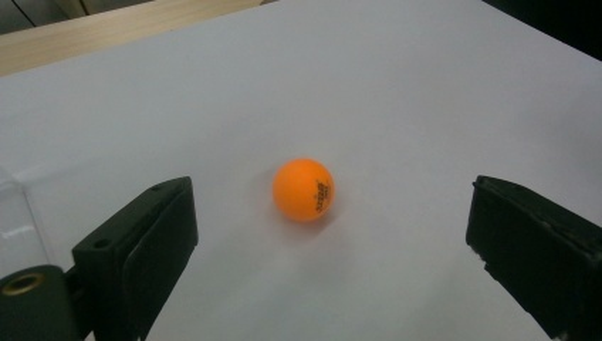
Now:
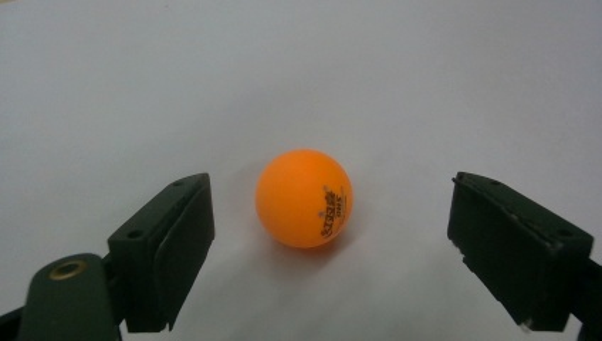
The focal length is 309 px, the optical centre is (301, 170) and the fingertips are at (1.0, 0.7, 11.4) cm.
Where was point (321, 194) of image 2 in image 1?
[314, 184]
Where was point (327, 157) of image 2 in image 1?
[315, 162]
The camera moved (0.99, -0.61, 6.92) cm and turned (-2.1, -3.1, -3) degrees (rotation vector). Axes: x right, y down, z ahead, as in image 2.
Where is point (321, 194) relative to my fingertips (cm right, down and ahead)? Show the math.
Match in image 1: (314, 184)
Lens distortion: small
With the camera's turn undone = (314, 184) rotated by (2.1, 3.1, 3) degrees = (330, 174)
Disparity in y = 174 - 194 = -20 px
Pixels from centre = 174 - 170 = 4 px
Depth = (focal length * move down - pixels from centre * move ahead) / disparity = (309 * (-0.61) - 4 * 6.92) / (-20) = (-188.49 - 27.68) / (-20) = -216.17 / (-20) = 10.8 cm
Right of the camera = (x - centre x) * depth / focal length = (321 - 301) * 10.8 / 309 = 0.7 cm
Down from the camera = (y - centre y) * depth / focal length = (194 - 170) * 10.8 / 309 = 0.8 cm
Offset = (right, down, depth) - fingertips = (0.7, 0.8, 10.8) - (1.0, 0.7, 11.4) = (-0.3, 0.1, -0.6) cm
Between the fingers? yes
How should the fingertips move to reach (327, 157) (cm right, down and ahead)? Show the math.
Match in image 1: (315, 162)
Lens distortion: small
With the camera's turn undone = (315, 162) rotated by (2.1, 3.1, 3) degrees = (333, 152)
Disparity in x = 333 - 327 = 6 px, too small to triangulate
Depth ~ 12.2 cm
Right of the camera = (x - centre x) * depth / focal length = (327 - 301) * 12.2 / 309 = 1.0 cm
Down from the camera = (y - centre y) * depth / focal length = (157 - 170) * 12.2 / 309 = -0.5 cm
Offset = (right, down, depth) - fingertips = (1.0, -0.5, 12.2) - (1.0, 0.7, 11.4) = (0.0, -1.2, 0.8) cm
Between the fingers? maybe
